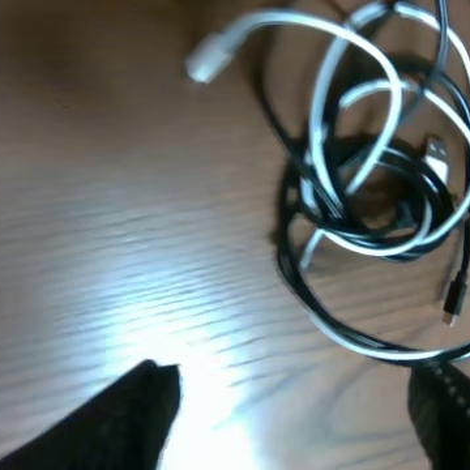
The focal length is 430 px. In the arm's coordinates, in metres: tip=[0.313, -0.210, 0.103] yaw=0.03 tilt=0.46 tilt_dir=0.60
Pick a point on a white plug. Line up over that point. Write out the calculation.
White plug: at (210, 58)
Spot straight below the gripper: (201, 259)
Offset right in the image ~ 0.006 m
Offset up in the image ~ 0.086 m
Image right, in the arm's axes = (cos(yaw), sin(yaw)) = (cos(0.03), sin(0.03)) = (1.000, 0.030)
Image up, in the arm's axes = (-sin(yaw), cos(yaw)) = (-0.030, 1.000)
Move = offset right * image right + offset up * image up = 0.006 * (1.000, 0.030) + 0.086 * (-0.030, 1.000) = (0.003, 0.086) m
New position = tip + move = (0.313, -0.210) + (0.003, 0.086) = (0.316, -0.124) m
Length of the move = sqrt(0.003**2 + 0.086**2) = 0.086 m
Lined up before moving (within 0.02 m)? 0.086 >= 0.02, so no
